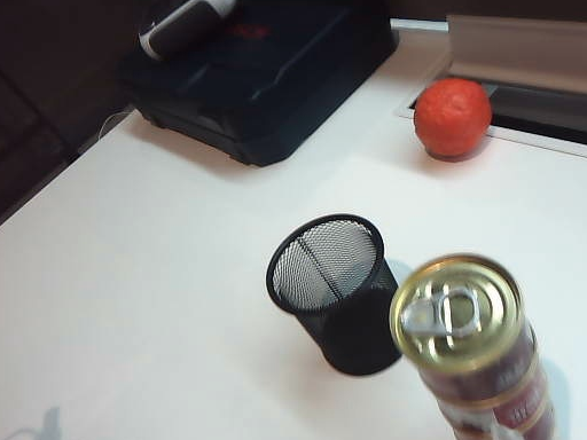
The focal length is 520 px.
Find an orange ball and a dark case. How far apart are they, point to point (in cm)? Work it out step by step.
Orange ball: at (453, 118), depth ≈ 48.6 cm
Dark case: at (255, 69), depth ≈ 62.6 cm
Offset across the image ≈ 22.9 cm
Depth offset = 62.6 − 48.6 = 14.0 cm
Straight-line distance = √(offset across the image² + depth offset²) = √(22.9² + 14.0²) = 26.8 cm
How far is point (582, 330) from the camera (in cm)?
37.3
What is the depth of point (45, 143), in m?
2.33
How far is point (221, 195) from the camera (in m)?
0.66
